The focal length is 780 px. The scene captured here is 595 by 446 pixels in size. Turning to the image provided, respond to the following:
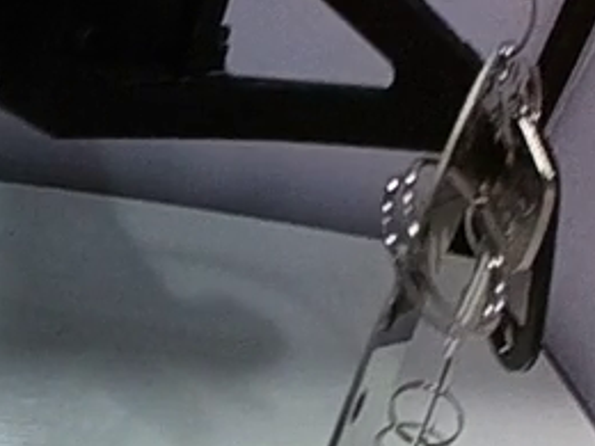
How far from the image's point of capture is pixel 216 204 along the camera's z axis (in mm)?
813

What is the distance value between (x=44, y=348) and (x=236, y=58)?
35.6 centimetres

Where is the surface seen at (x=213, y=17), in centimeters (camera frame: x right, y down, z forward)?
(-1.6, -4.3, 15.8)

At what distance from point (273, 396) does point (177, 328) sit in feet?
0.302

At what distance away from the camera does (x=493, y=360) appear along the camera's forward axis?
2.409 feet

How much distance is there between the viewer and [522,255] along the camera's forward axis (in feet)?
0.397

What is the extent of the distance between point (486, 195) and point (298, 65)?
66.3 centimetres

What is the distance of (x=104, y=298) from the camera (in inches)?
23.00

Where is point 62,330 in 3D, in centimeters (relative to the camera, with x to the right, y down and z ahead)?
(-16.6, 7.6, 53.6)

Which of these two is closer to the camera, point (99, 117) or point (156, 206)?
point (99, 117)

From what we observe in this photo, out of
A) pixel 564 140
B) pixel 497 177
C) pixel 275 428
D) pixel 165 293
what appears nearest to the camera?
pixel 497 177

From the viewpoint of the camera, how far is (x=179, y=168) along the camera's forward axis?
775mm

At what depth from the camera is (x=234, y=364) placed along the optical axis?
1.892 feet

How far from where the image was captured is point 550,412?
2.290 ft

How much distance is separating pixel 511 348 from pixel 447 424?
514 millimetres

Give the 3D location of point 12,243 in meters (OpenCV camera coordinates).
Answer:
(-0.229, 0.014, 0.602)

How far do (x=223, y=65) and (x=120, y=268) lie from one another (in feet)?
1.575

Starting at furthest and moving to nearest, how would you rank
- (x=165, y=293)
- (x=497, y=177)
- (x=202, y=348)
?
(x=165, y=293) → (x=202, y=348) → (x=497, y=177)

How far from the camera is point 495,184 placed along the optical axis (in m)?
0.125

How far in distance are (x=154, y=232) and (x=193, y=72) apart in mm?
551

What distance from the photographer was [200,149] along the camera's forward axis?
773mm

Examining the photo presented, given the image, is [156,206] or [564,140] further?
[564,140]
